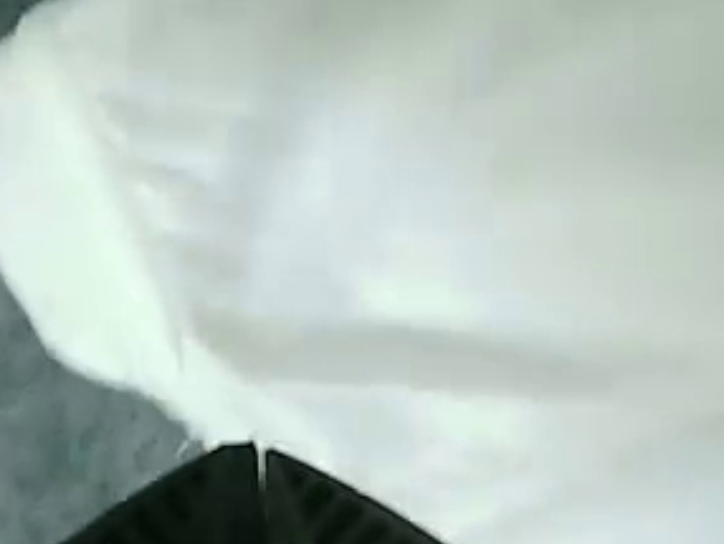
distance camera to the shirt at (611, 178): 0.208 m.
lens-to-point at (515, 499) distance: 0.225 m.
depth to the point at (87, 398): 0.224 m.
